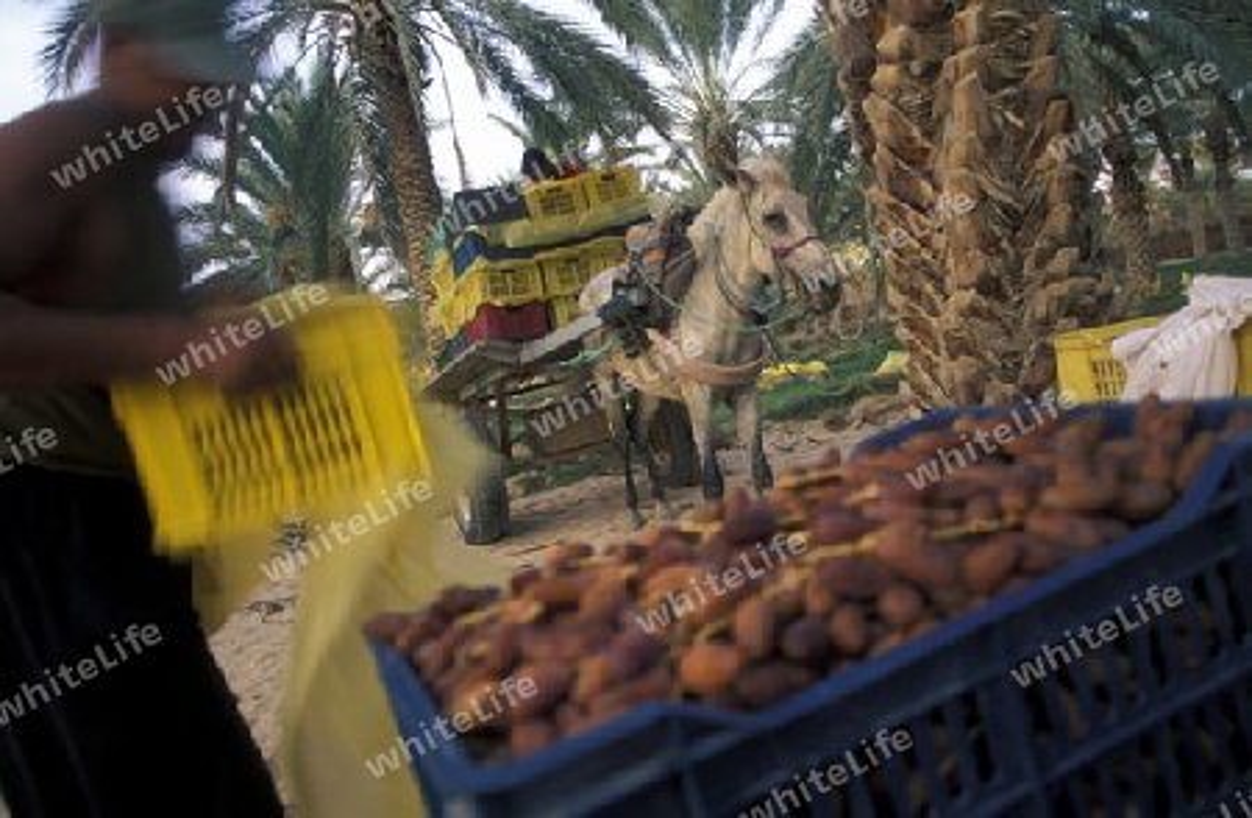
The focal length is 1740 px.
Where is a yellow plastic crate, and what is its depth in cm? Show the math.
Location: (279, 429)
Edges: (146, 491), (404, 371)
Apparent span = √((404 − 146)² + (491 − 371)²) = 285 px
True span ≈ 42.0 cm
Depth = focal length × true span ÷ apparent span = 1740 × 42.0 ÷ 285 = 256.4 cm
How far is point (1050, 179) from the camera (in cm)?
364.6
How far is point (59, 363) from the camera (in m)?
2.52
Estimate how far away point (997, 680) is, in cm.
232.2
